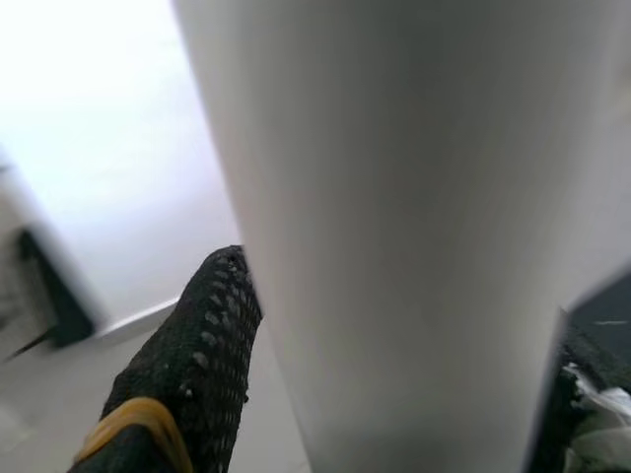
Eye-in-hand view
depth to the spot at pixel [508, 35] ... 8.8 centimeters
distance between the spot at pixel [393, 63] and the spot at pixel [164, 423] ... 7.8 centimeters
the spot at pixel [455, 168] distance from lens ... 9.0 centimeters
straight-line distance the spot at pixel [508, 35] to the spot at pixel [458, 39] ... 1.7 centimeters
